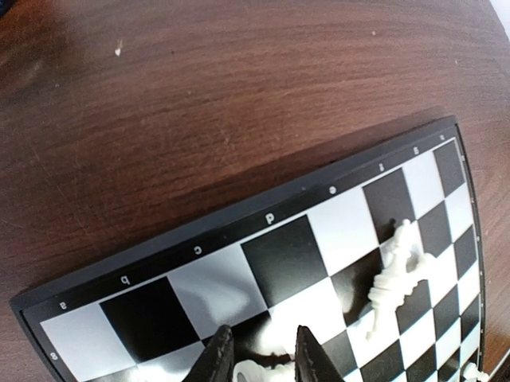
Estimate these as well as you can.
gripper approach offset of the board at (289, 258): 28 millimetres
TCP correction for the board at (289, 258): right 10 millimetres, up 18 millimetres
